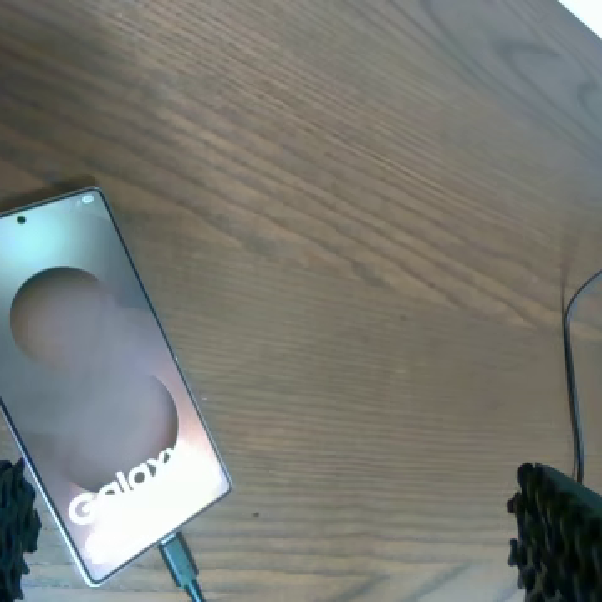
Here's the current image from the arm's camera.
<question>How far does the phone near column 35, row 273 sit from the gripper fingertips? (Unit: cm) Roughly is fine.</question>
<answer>18</answer>
